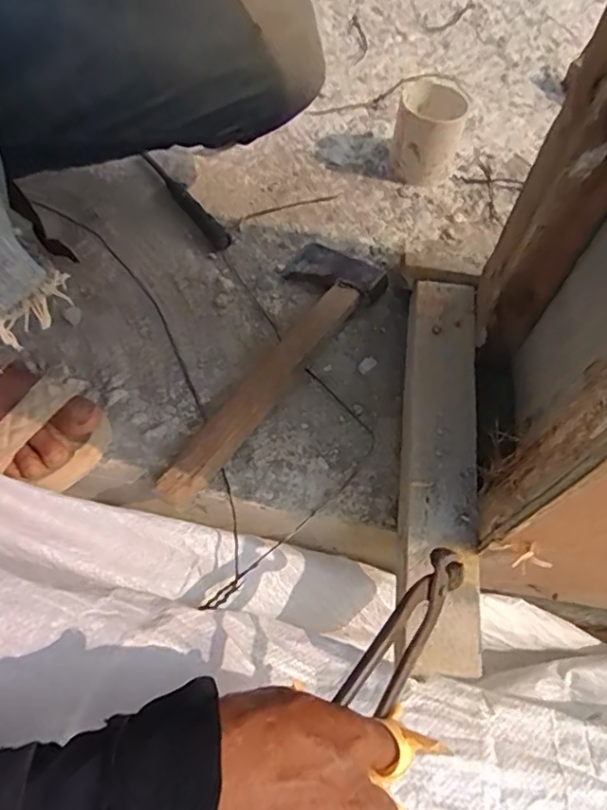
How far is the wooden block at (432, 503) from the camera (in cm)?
48.6
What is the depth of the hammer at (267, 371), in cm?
52.8
